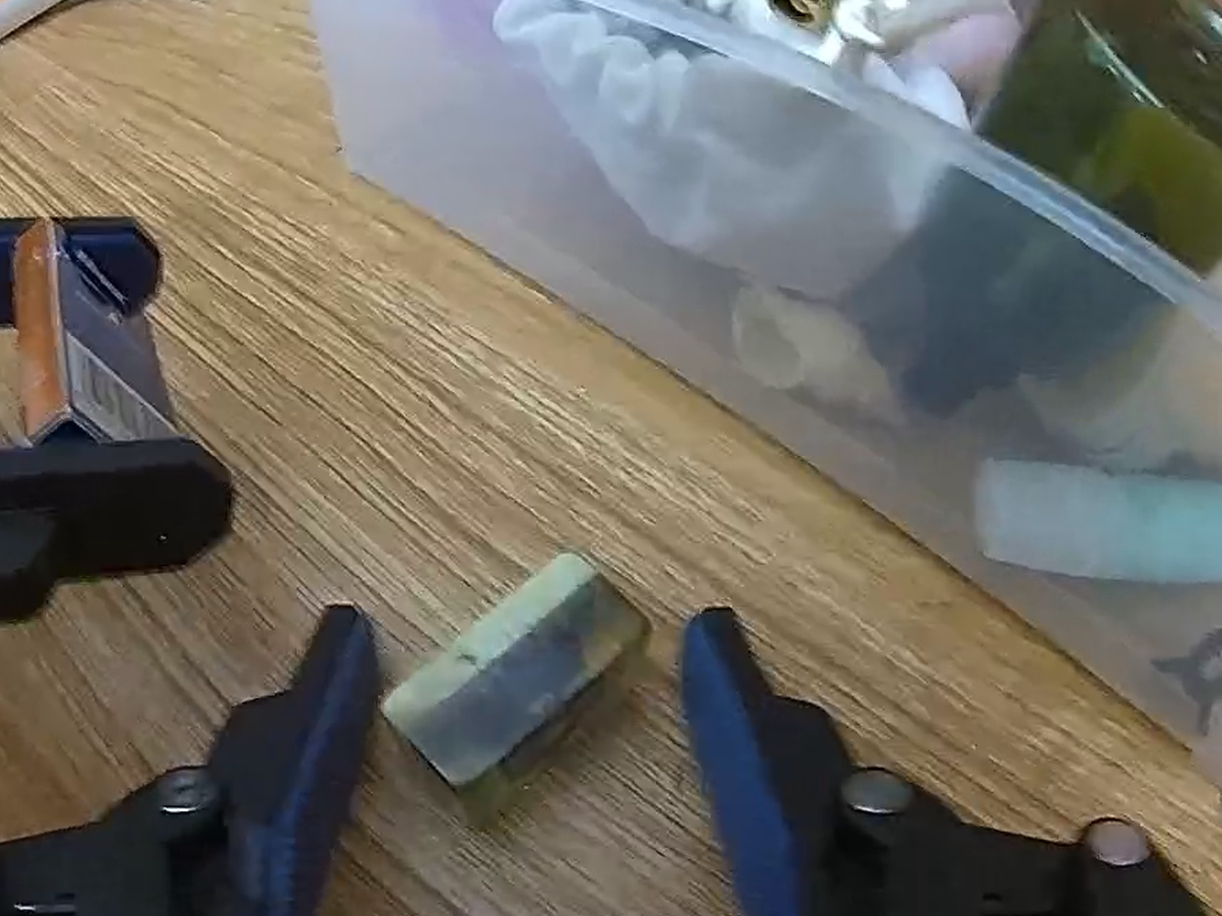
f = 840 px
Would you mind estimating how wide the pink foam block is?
Pink foam block not found.

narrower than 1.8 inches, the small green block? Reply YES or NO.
YES.

